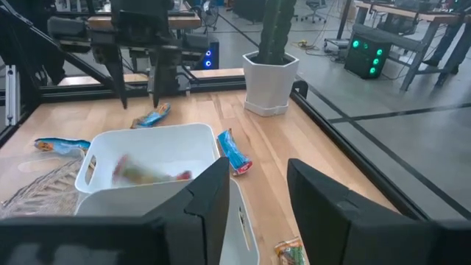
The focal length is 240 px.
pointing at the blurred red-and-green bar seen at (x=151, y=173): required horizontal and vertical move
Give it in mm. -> Approximately 168 mm to the left and 174 mm down.
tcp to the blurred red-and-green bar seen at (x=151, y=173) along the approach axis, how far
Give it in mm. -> 292 mm along the approach axis.
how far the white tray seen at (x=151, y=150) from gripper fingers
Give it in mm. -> It measures 376 mm.
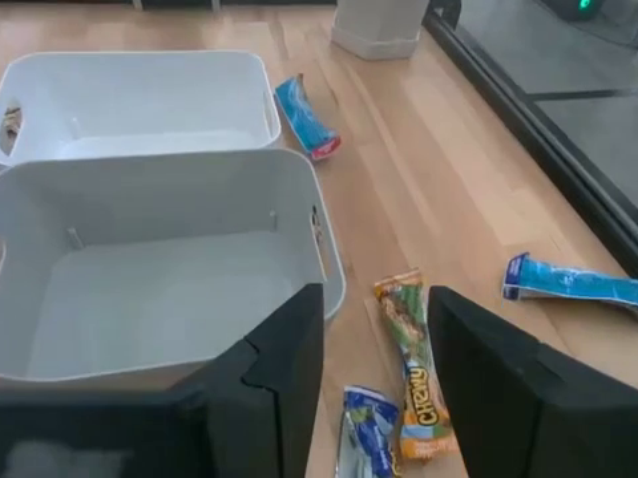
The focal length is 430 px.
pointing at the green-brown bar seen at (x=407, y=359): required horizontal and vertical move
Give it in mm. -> Approximately 39 mm to the right and 120 mm down.
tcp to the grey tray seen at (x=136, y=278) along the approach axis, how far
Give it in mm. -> 185 mm along the approach axis.
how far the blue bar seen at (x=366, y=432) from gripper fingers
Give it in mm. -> It measures 169 mm.
